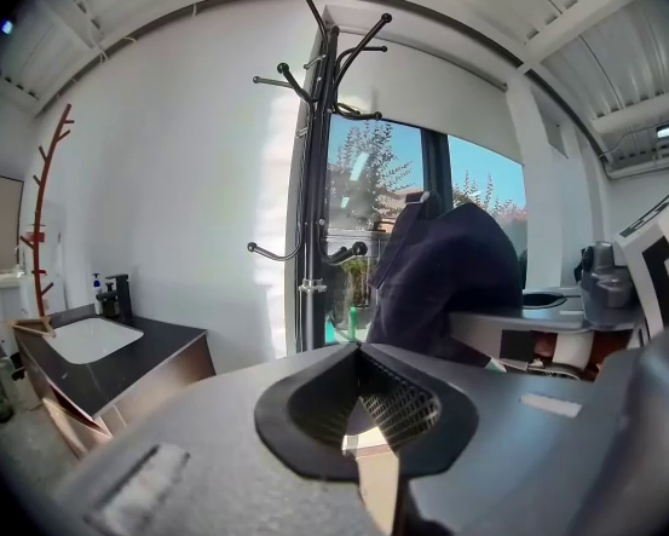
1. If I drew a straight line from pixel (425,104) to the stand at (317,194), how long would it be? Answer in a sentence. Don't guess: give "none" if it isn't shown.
As the crow flies, pixel (425,104) to the stand at (317,194) is 100.2 cm.
